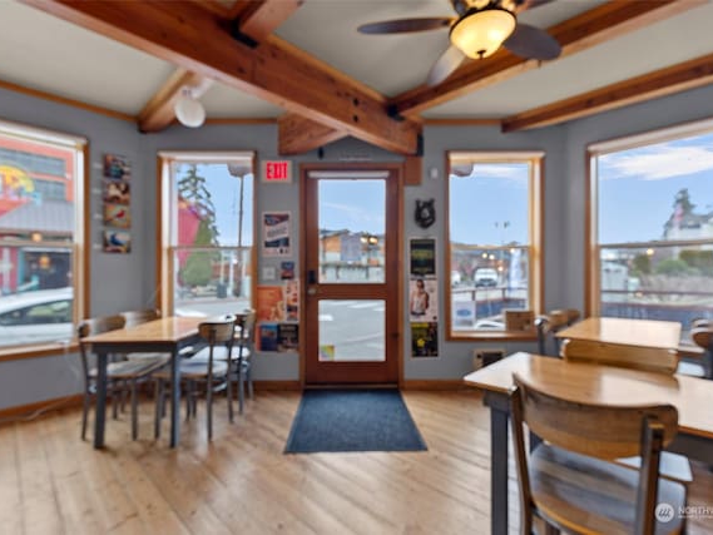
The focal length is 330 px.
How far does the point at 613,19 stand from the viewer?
1872mm

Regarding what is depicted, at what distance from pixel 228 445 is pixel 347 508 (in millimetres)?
1000

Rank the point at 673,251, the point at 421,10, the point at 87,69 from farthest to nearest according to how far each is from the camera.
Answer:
the point at 673,251 → the point at 87,69 → the point at 421,10

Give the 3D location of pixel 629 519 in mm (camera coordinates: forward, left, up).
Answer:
(977, -790, -731)

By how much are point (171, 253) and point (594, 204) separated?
4.25 metres

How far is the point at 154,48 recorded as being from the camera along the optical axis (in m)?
1.67

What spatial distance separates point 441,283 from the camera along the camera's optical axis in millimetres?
3376

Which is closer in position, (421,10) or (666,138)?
(421,10)

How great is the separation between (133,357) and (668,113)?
500 centimetres

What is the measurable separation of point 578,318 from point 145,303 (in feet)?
14.0

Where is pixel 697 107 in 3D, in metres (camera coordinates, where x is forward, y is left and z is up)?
(2.72, -2.73, 1.29)

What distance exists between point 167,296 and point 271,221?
132 cm

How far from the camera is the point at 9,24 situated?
1951 mm

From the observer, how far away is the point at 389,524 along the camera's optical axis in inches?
62.1

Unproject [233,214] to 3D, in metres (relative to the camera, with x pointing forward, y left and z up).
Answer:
(3.35, 1.27, 0.54)

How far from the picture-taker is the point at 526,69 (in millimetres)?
2234

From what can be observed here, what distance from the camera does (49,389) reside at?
8.96 feet

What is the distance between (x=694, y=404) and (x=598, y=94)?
109 inches

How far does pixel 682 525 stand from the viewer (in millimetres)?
971

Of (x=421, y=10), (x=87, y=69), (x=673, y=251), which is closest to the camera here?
(x=421, y=10)

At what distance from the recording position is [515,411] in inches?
41.6

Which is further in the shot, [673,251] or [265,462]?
[673,251]

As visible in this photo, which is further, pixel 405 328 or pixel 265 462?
pixel 405 328
